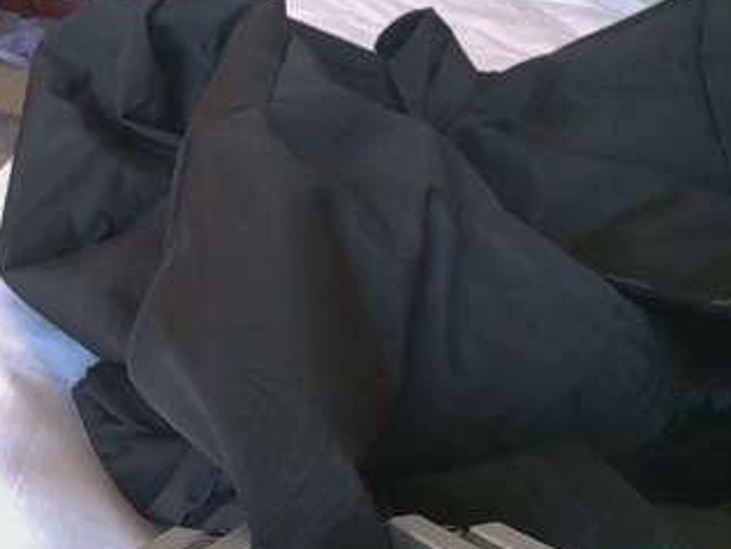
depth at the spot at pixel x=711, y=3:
20.3 inches
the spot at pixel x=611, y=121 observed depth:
19.8 inches
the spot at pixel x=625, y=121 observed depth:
19.8 inches
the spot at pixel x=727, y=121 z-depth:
19.6 inches
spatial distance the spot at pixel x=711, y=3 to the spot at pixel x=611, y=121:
3.4 inches
